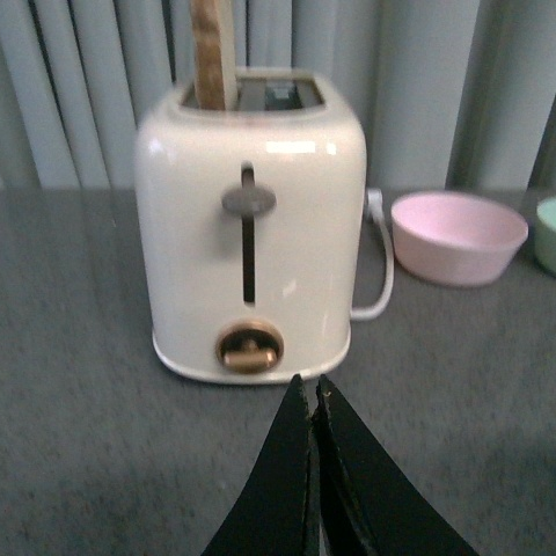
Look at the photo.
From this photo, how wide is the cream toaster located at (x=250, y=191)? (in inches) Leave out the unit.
4.6
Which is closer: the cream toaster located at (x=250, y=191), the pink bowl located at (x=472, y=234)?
cream toaster
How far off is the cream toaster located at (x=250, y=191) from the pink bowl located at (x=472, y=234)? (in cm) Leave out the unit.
34.2
